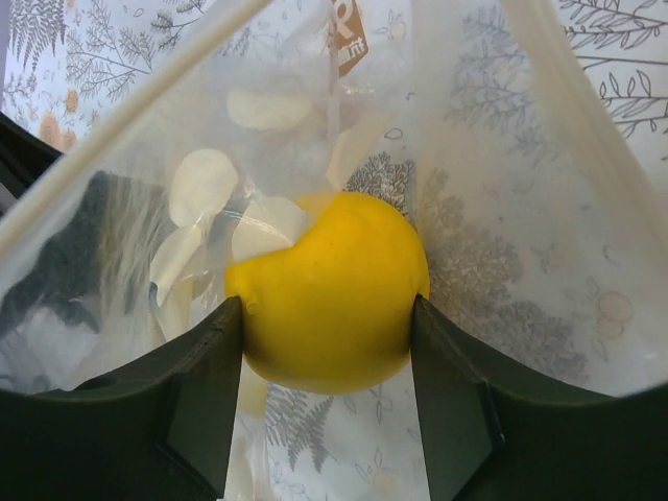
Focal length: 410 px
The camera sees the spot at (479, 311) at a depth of 166 mm.
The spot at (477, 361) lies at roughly 88 mm from the camera.
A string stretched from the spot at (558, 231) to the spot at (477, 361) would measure 85 mm.
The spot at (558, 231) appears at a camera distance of 148 mm.
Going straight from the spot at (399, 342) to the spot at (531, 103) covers 100 mm.
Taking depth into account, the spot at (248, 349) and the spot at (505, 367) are 85 mm apart.
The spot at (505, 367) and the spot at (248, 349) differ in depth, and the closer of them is the spot at (505, 367).
